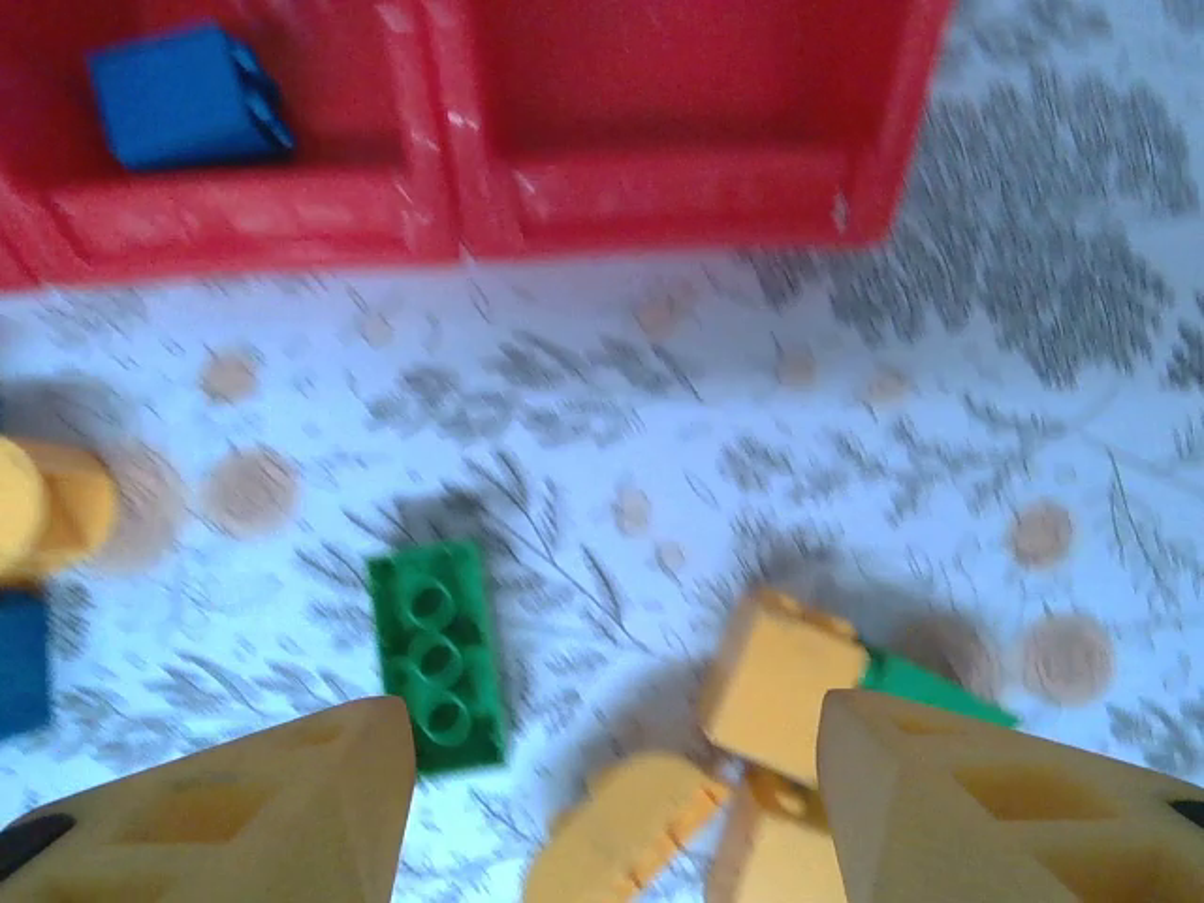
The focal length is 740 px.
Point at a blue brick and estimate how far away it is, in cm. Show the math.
Location: (185, 96)
Edges: (102, 125), (273, 86)
Apparent size = sqrt((273 - 102)^2 + (125 - 86)^2) = 175 px
Real size: about 4.8 cm
Depth = focal length * real size / apparent size = 740 * 4.8 / 175 = 20.3 cm
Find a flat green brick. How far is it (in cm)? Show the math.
Location: (437, 659)
Edges: (422, 543), (458, 772)
Apparent size = sqrt((458 - 422)^2 + (772 - 543)^2) = 232 px
Real size: about 6.4 cm
Depth = focal length * real size / apparent size = 740 * 6.4 / 232 = 20.4 cm
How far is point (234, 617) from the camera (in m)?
0.226
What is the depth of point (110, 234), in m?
0.197
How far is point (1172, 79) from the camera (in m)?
0.245
